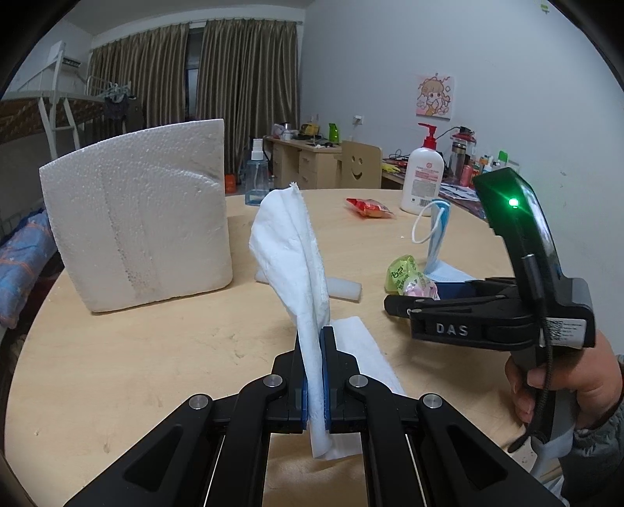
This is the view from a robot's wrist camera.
How far off is the crumpled white paper towel located at (288, 242) from whoever took this picture?

~119 mm.

How far does the camera sit from the round wooden table located at (155, 351)?

~155 mm.

What's the depth of the point at (455, 120) in this frame?

~998 mm.

What depth does the camera see the point at (225, 156) at?

~2972 mm.

Of the two, the red snack packet located at (369, 206) and the large white foam block located at (136, 222), which is closest to the camera?

The large white foam block.

